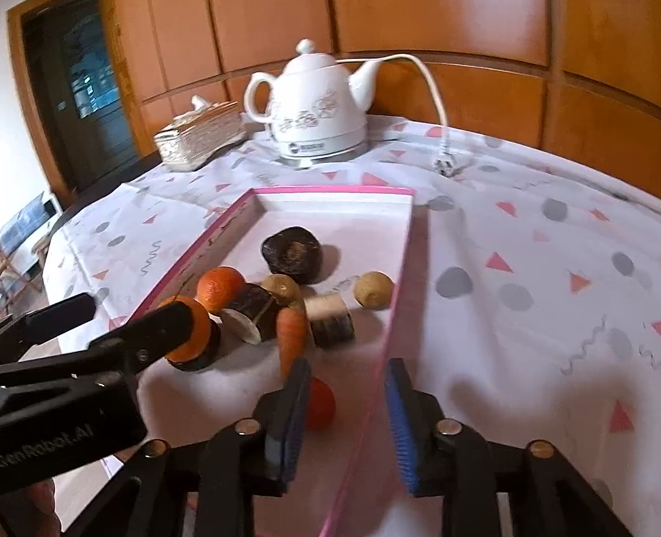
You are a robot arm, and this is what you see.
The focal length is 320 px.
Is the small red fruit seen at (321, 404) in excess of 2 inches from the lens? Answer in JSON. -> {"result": true}
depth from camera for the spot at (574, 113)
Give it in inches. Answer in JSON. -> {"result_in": 12.5}
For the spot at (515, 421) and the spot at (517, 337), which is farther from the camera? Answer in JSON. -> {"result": "spot at (517, 337)"}
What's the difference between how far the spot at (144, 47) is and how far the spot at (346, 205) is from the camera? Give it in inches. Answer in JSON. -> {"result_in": 19.9}
